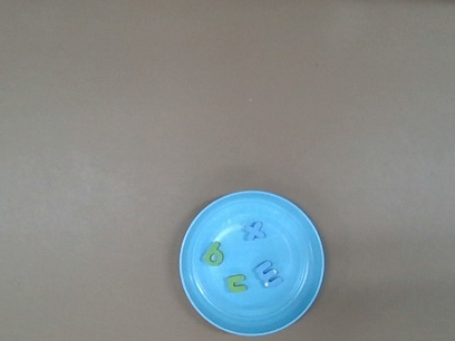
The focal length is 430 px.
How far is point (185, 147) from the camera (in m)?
0.623
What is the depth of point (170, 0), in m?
0.629
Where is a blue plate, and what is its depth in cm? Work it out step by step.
Location: (294, 229)
Endpoints: (252, 191), (252, 335)
Size in pixels = 335 - 191 = 144 px
True size ≈ 20.0 cm
Depth = focal length * true size / size in pixels = 430 * 20.0 / 144 = 59.7 cm
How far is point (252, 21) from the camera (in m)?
0.632
